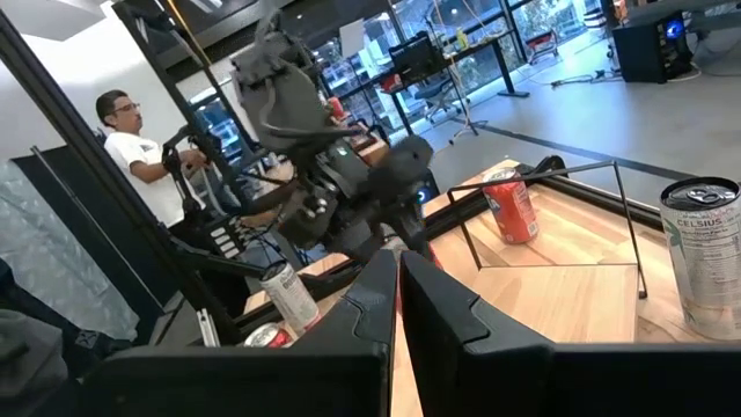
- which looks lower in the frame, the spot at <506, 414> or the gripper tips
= the spot at <506, 414>
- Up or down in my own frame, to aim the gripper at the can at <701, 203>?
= down
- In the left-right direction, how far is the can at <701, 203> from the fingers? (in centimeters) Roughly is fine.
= 26 to the right
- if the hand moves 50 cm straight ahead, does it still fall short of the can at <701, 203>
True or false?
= false
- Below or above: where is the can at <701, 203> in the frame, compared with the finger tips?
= above
